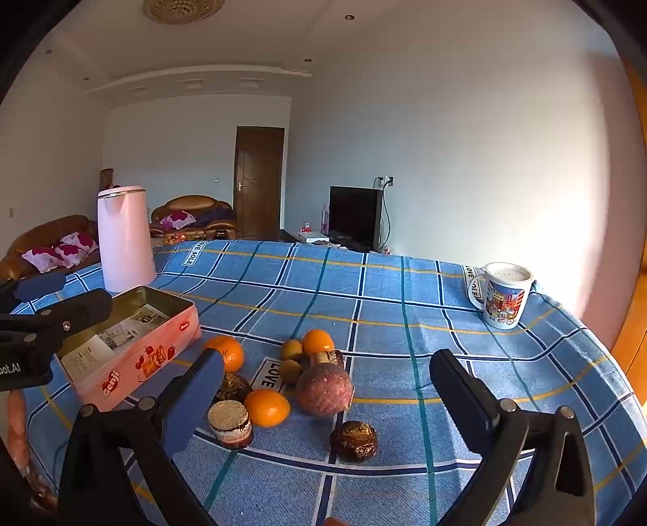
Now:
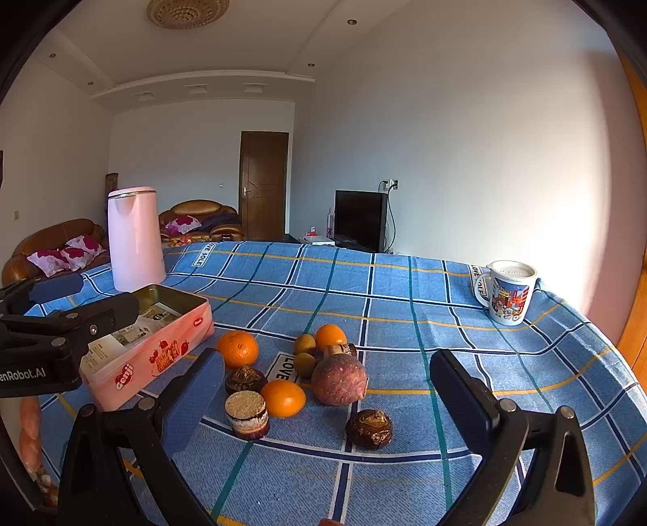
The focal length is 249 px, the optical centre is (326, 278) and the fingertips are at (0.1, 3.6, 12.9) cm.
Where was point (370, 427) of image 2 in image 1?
[354, 440]
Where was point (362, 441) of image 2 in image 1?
[346, 453]
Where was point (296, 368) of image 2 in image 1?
[281, 375]
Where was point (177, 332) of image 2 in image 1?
[163, 337]
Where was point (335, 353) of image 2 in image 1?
[321, 361]
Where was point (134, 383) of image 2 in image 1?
[121, 389]
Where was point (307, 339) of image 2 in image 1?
[293, 345]
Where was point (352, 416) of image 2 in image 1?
[337, 427]
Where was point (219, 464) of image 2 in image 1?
[203, 473]
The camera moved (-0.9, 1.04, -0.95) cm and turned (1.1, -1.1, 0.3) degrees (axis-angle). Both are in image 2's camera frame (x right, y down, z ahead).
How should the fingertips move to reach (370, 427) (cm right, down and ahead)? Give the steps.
In image 1: (354, 440)
Lens distortion: too large to triangulate
Depth by eye: about 16.6 cm
Right of the camera: about 3.4 cm
Down from the camera: about 11.5 cm
From the fingertips = (right, down, depth) - fingertips = (3.4, 11.5, 16.6) - (0.1, 3.6, 12.9) = (3.3, 7.9, 3.7) cm
Would the fingertips close on that exact spot? no
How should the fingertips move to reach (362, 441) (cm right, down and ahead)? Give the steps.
In image 1: (346, 453)
Lens distortion: too large to triangulate
Depth by eye: about 16.0 cm
Right of the camera: about 2.7 cm
Down from the camera: about 12.5 cm
From the fingertips = (right, down, depth) - fingertips = (2.7, 12.5, 16.0) - (0.1, 3.6, 12.9) = (2.6, 8.9, 3.1) cm
Would the fingertips close on that exact spot? no
